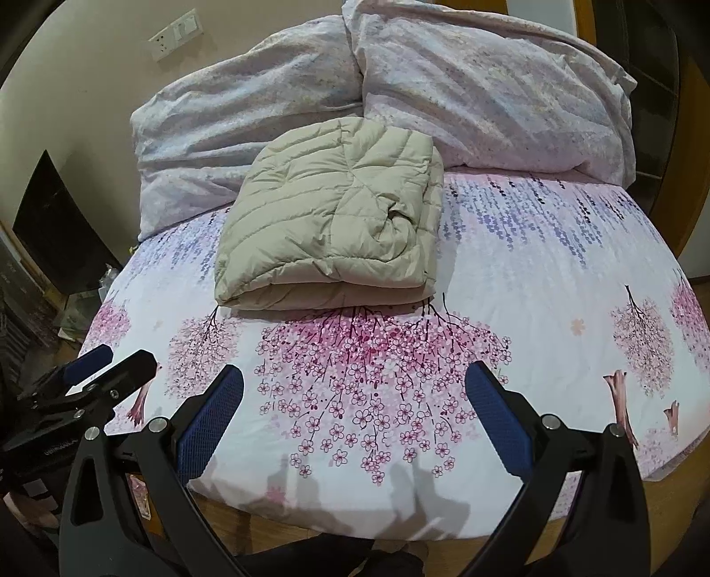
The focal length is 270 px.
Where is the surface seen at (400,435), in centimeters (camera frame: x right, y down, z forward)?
(3.9, 12.3, 20.6)

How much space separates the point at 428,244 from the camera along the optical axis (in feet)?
0.879

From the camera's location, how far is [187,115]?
424mm

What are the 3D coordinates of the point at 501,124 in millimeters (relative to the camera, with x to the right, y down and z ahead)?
(248, -277, 348)

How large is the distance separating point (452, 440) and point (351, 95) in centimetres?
56.4

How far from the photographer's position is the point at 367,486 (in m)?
0.182

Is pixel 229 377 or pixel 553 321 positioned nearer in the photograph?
pixel 229 377

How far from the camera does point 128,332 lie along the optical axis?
1.169ft

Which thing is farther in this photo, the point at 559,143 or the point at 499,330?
the point at 559,143

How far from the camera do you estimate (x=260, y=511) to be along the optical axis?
0.574 feet

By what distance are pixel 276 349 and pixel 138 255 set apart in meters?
0.536

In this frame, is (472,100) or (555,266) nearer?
(555,266)

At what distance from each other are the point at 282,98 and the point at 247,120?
8.0 centimetres

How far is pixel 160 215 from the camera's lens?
0.534 m

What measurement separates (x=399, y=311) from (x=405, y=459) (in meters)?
0.150

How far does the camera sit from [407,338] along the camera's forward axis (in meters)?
0.264

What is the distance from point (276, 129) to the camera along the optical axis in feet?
1.488
